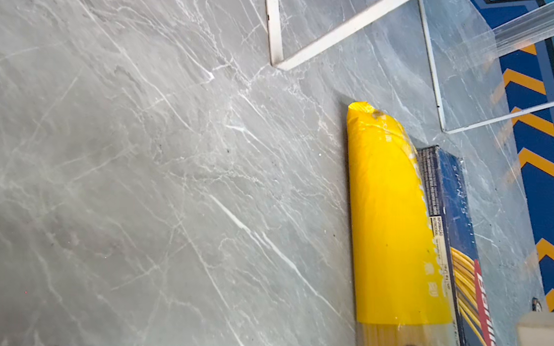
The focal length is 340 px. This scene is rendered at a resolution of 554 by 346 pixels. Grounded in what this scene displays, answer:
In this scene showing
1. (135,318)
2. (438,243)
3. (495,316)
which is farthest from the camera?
(495,316)

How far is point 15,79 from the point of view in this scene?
0.401 ft

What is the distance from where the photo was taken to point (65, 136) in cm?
13.2

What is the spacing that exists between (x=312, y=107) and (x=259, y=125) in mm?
60

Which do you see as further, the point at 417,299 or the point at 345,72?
the point at 345,72

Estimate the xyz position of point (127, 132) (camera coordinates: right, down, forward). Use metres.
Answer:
(-0.071, -0.018, 0.152)

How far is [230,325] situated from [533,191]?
2.416 feet

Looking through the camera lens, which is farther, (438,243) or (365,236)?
(438,243)

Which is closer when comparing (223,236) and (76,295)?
(76,295)

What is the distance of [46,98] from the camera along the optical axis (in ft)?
0.424

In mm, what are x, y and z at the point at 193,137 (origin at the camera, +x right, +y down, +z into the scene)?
(-46, -18, 178)

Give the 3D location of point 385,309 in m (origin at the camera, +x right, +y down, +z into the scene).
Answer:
(0.072, 0.087, 0.242)

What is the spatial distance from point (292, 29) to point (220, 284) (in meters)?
0.182

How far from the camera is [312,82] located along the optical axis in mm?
266

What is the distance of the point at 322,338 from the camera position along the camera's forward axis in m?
0.220

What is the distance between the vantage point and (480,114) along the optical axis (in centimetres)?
56.7

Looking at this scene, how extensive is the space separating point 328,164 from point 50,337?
198 millimetres

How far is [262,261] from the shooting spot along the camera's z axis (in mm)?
196

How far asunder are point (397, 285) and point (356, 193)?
6.6cm

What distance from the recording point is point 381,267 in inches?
9.78

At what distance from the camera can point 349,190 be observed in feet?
0.895

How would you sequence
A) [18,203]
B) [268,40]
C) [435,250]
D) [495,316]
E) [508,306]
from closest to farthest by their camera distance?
[18,203], [268,40], [435,250], [495,316], [508,306]
